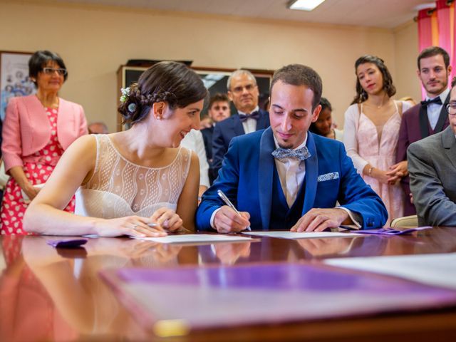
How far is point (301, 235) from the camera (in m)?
1.344
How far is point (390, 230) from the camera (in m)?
1.390
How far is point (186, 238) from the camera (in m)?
1.228
